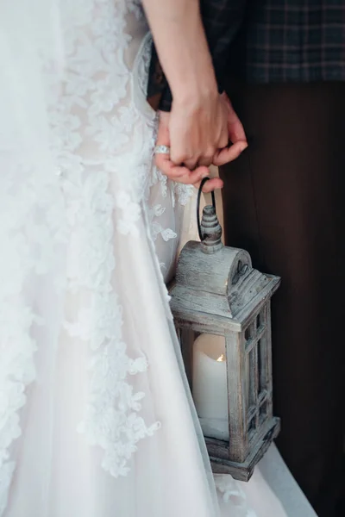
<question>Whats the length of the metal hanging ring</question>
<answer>approx. 2.8 inches</answer>
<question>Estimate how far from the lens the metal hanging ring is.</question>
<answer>approx. 46.7 inches</answer>
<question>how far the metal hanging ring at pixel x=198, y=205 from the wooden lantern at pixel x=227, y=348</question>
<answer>approx. 6.5 inches</answer>
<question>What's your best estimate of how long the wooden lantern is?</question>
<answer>approx. 12.6 inches</answer>
